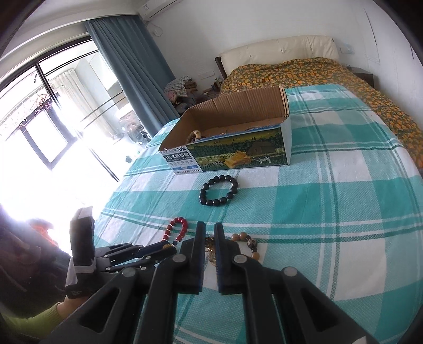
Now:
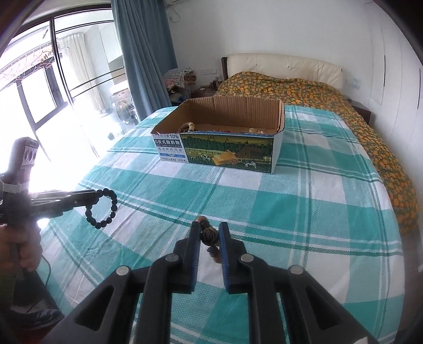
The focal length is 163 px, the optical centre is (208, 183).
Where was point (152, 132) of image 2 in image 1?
[160, 149]
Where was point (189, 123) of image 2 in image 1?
[195, 132]
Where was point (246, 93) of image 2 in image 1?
[249, 87]
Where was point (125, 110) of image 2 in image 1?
[136, 131]
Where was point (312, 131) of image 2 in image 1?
[320, 109]
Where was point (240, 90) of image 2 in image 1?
[243, 85]
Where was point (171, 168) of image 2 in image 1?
[187, 180]
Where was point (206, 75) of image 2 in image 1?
[206, 79]
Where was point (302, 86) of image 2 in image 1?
[300, 66]
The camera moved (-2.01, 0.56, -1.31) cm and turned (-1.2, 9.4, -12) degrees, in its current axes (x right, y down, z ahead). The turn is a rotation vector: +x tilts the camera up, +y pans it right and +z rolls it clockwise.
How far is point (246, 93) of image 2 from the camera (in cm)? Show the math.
In image 1: (249, 87)
Lens distortion: too large to triangulate
Depth ~ 162.7 cm
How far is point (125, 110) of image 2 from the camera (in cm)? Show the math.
In image 1: (136, 131)
Lens distortion: too large to triangulate
Depth ~ 206.9 cm
